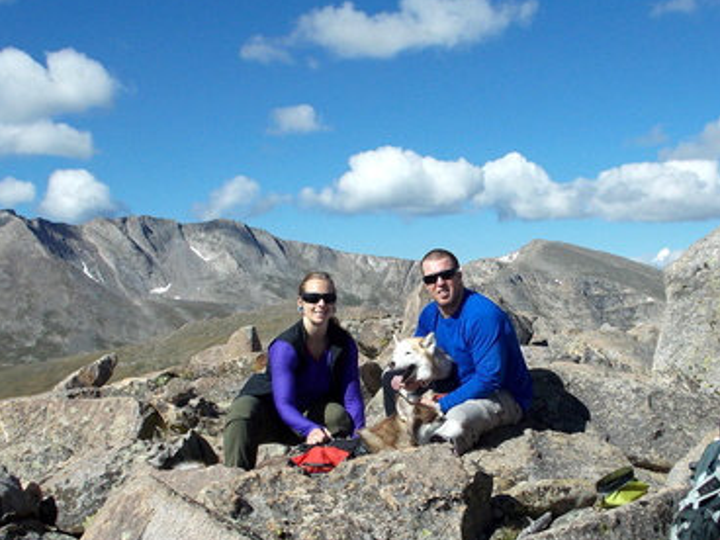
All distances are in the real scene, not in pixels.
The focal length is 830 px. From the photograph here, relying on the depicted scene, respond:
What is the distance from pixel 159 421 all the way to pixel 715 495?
10225mm

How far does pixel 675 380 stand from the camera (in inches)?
575

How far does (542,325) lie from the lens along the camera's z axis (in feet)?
92.7

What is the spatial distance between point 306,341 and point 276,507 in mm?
3787

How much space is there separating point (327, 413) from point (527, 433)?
3.04m

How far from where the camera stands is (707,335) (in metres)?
15.1

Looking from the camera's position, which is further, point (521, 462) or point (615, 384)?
point (615, 384)

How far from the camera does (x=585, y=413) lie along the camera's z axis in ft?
46.5

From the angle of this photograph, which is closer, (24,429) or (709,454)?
(709,454)

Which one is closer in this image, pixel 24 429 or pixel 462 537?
pixel 462 537

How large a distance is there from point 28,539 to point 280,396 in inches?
147

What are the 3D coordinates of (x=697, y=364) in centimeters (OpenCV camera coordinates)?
(627, 176, 1494)

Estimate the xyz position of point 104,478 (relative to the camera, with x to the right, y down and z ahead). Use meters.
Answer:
(-3.45, 2.84, 11.37)

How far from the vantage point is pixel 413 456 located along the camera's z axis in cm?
920

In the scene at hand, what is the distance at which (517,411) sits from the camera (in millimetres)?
12944

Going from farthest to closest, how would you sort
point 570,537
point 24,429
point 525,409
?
point 24,429 → point 525,409 → point 570,537

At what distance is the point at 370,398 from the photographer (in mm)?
17249

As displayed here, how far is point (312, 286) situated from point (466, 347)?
2.61 metres

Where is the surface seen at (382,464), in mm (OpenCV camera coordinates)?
(253, 2180, 9153)

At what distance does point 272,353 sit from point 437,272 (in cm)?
274

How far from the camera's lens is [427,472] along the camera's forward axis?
29.2ft

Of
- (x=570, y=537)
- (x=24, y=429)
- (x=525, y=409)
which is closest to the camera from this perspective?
(x=570, y=537)

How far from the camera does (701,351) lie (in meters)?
15.0
